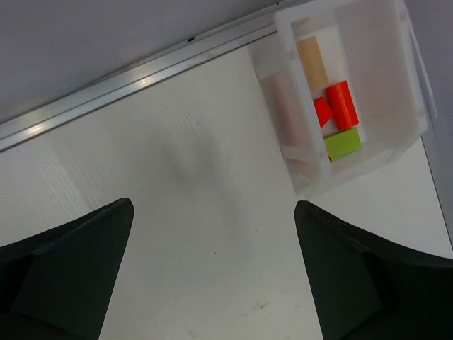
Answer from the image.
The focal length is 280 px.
**With y growing downward, would a filter keeping objects whose y is greater than the y of the red block at (324,112) keep the tan block at (308,51)?**
no

**If this image were a map with north pointing up, which of the tan block at (308,51) or the lime-green block at (345,142) would lie further north?**
the tan block

